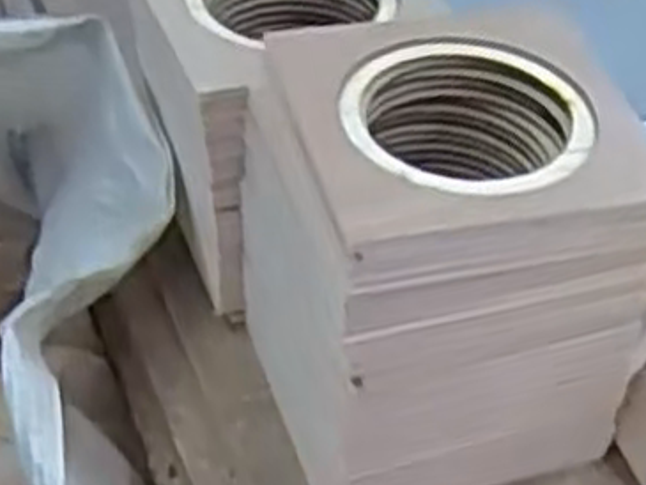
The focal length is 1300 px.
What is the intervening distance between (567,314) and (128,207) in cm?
23.5

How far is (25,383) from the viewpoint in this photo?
0.518 m

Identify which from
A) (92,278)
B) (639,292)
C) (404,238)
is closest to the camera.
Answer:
(404,238)

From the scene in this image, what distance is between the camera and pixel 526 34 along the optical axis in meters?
0.504

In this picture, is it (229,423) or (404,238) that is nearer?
(404,238)

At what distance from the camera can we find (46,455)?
0.505 metres

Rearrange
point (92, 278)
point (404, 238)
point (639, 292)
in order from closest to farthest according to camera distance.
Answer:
point (404, 238) → point (639, 292) → point (92, 278)

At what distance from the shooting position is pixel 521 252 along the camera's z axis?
0.440 m

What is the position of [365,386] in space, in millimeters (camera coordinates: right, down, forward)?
(15, 52, 464)

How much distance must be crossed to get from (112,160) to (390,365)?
0.240m

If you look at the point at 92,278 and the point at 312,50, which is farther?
the point at 92,278

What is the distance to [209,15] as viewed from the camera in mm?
583

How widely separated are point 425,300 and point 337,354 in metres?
0.037

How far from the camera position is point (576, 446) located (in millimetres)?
536

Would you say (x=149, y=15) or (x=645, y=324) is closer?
(x=645, y=324)

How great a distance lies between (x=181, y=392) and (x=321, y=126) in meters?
0.185

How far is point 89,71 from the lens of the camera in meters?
0.660

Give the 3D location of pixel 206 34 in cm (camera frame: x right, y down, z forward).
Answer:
(-5.1, -9.1, 57.4)

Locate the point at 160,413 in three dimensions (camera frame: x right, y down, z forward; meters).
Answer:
(-0.075, 0.079, 0.602)

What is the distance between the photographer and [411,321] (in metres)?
0.450

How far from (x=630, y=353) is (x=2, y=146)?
41.5cm

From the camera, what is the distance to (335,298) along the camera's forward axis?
1.442ft

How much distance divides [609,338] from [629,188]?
0.256 feet
